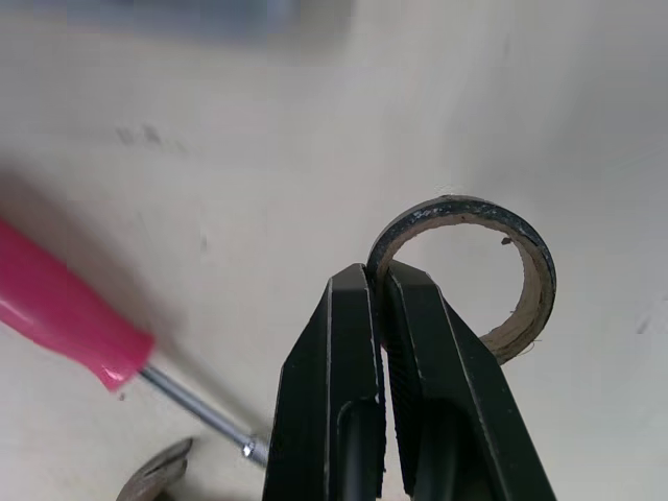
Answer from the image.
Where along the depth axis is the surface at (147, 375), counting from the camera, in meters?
0.15m
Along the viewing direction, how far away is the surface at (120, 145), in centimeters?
12cm
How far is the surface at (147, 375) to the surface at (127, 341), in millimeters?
18mm
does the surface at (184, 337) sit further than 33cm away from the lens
nope
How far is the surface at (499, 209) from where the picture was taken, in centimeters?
8cm
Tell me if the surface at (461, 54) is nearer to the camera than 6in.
yep
